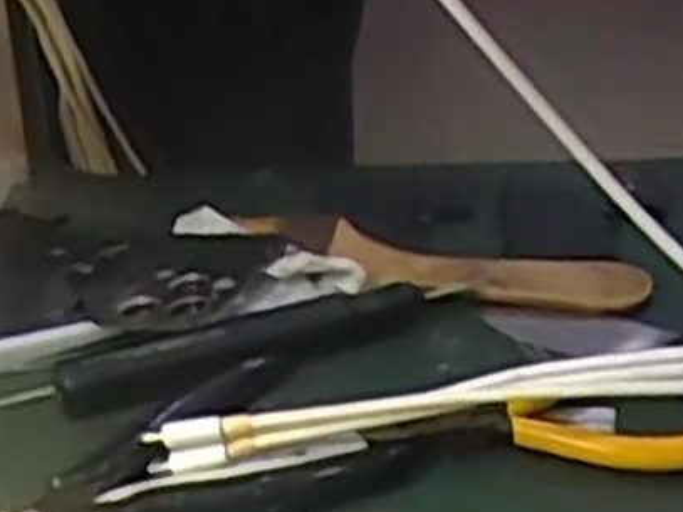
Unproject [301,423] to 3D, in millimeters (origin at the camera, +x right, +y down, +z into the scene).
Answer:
(-11, 45, 352)

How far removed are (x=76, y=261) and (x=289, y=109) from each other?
0.120 m

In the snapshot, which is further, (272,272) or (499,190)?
(499,190)

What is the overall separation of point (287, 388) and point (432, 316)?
5.7cm

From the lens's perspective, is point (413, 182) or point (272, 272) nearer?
point (272, 272)

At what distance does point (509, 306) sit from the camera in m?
0.447

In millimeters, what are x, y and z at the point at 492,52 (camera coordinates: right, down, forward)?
(40, -54, 360)

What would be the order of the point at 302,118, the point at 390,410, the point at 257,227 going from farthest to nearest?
the point at 302,118 > the point at 257,227 > the point at 390,410

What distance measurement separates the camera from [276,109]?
0.549 meters

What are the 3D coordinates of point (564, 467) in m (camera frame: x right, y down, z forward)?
(0.061, 0.058, 0.364)

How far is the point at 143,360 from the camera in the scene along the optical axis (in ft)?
1.304

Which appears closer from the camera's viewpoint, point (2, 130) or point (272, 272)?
point (272, 272)

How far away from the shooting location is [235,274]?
0.449 m

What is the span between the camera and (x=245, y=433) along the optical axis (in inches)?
13.95

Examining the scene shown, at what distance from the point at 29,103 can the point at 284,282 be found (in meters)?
0.170

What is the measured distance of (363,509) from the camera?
34.8 cm

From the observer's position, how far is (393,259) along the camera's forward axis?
0.462 metres

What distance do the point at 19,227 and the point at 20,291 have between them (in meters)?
0.027

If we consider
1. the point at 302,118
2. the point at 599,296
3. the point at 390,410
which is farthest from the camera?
the point at 302,118

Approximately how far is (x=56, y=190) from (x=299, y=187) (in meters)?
0.103

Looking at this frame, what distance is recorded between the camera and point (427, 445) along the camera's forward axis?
1.215ft

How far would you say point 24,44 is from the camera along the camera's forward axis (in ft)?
1.767

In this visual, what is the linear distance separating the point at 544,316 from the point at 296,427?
0.394 ft
